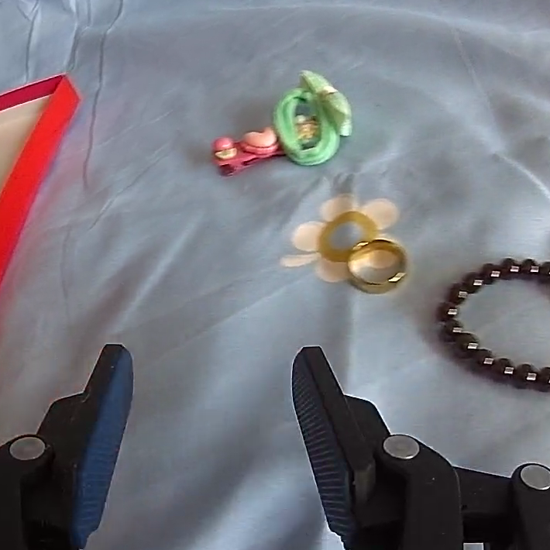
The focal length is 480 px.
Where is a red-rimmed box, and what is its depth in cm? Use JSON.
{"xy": [1, 141], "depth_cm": 38.1}
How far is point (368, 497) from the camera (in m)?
0.07
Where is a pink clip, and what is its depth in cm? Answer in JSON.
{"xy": [234, 155], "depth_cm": 24.1}
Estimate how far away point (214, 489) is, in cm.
13.3
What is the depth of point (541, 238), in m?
0.15
